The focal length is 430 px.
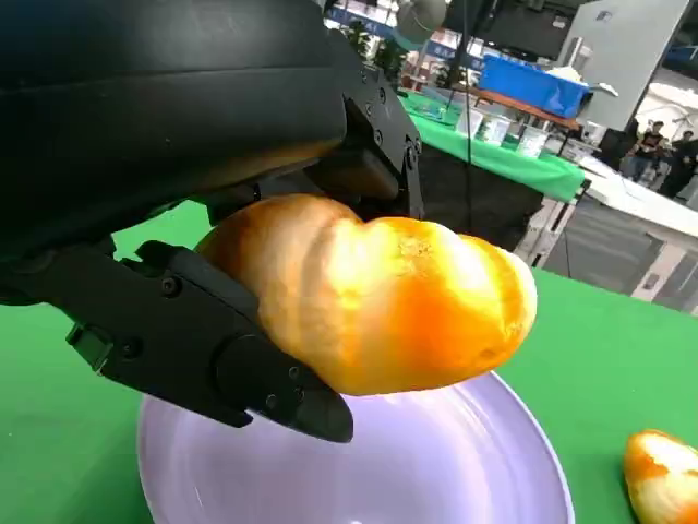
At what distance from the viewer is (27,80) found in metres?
0.051

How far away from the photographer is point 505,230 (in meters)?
0.978

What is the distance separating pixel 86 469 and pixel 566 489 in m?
0.205

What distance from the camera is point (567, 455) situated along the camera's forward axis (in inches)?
9.94

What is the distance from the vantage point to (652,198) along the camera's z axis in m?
1.290

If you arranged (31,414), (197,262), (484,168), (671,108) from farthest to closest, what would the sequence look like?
(671,108), (484,168), (31,414), (197,262)

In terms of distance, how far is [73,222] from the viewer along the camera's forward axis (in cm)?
6.0

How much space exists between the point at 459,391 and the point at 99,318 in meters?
0.225

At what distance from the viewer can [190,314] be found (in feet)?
0.278

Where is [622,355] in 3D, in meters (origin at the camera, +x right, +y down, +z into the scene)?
(0.246, 0.085, 0.392)

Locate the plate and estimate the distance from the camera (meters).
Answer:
[436, 469], 0.213 meters

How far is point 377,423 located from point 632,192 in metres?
1.353

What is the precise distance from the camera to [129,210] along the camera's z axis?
2.52 inches

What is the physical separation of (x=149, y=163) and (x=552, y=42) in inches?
97.27

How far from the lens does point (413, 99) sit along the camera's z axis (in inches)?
45.84

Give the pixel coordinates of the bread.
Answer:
[381,300]

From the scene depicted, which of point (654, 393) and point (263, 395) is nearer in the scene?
point (263, 395)

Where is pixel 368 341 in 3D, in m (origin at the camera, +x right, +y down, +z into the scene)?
(0.003, 0.018, 0.099)

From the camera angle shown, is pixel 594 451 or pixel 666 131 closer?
pixel 594 451
